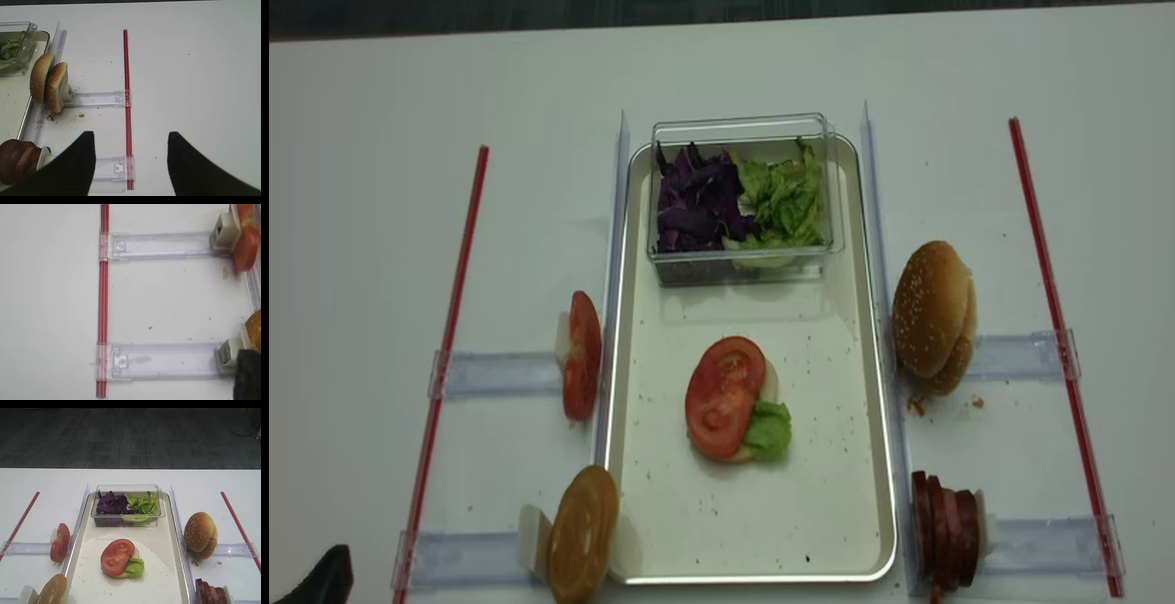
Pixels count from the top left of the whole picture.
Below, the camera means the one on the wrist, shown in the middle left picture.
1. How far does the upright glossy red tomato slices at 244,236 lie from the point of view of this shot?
312mm
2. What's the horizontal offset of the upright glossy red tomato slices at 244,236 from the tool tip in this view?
Right 130mm
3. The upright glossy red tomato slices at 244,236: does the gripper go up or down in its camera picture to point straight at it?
Up
